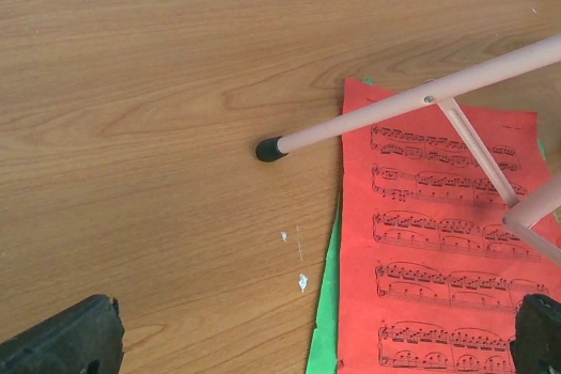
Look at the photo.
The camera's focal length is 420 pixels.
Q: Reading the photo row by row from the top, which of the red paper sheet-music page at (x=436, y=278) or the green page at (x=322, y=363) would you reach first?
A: the red paper sheet-music page
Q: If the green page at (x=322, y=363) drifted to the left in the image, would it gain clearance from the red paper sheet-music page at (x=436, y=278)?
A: yes
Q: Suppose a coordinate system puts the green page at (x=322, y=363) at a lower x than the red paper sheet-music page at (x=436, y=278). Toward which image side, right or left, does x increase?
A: right
